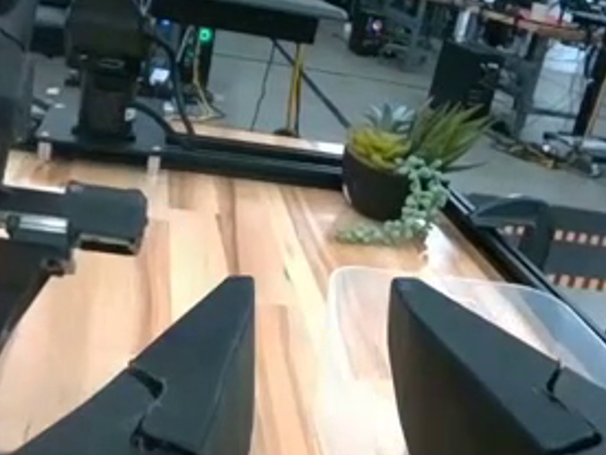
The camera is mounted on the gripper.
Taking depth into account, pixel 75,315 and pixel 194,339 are 367 mm apart.
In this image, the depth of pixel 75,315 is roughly 426 mm.
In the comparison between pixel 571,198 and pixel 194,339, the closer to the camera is pixel 194,339.
